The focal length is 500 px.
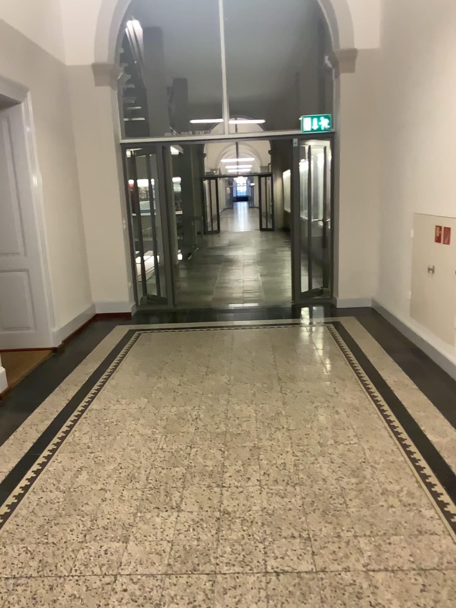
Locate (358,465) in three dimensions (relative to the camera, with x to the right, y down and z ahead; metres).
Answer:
(0.71, 0.91, 2.71)

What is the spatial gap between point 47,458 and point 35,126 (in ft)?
11.1

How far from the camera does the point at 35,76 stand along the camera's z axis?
494 cm

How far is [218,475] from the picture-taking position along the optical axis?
2.68 meters

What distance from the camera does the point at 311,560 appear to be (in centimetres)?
204

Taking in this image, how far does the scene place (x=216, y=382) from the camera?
4.00m

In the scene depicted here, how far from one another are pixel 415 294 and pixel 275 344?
141 centimetres

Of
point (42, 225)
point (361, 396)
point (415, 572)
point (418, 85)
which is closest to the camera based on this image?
point (415, 572)

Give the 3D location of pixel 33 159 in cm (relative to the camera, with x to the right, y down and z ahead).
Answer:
(-184, -131, 477)

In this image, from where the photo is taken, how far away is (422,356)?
14.6ft

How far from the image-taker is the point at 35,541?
222 cm

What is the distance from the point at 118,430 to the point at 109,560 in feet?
3.91

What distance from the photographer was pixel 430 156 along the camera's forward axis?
428 cm

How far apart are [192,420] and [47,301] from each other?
2.30 meters

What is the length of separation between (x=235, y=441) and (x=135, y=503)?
0.77 metres

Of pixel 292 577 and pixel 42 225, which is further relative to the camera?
pixel 42 225

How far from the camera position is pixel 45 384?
409 cm

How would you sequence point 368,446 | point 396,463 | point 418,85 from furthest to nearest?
point 418,85 → point 368,446 → point 396,463

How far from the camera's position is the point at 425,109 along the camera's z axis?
14.0 feet

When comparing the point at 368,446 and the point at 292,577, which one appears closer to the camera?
the point at 292,577

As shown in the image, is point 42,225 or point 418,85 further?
point 42,225

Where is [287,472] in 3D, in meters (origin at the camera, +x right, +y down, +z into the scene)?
(0.32, 0.93, 2.67)

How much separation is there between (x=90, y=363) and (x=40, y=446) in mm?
1527
